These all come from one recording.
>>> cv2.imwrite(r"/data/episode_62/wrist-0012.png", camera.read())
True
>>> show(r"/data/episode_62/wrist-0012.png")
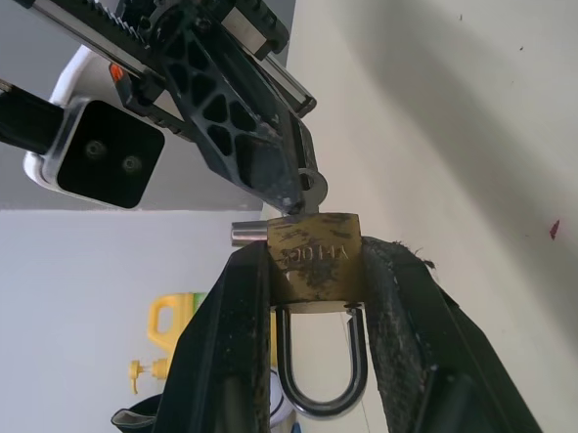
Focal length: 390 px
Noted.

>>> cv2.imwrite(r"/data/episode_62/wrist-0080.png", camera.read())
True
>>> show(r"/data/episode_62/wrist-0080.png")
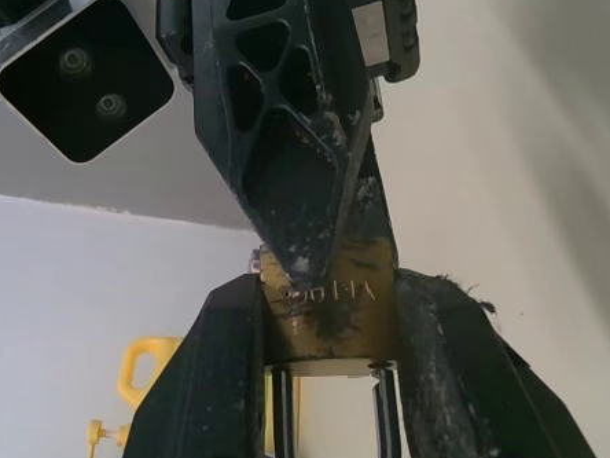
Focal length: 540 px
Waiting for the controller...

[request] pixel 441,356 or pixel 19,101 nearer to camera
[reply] Pixel 441,356 is the nearer one.
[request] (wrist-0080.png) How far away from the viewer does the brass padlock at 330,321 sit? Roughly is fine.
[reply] About 0.09 m from the camera.
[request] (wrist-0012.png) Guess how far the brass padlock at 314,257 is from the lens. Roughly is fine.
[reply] It's 0.09 m away.
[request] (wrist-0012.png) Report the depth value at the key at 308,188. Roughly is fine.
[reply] Roughly 0.11 m.
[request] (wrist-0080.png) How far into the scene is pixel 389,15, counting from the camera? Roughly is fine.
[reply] It's about 0.12 m away.
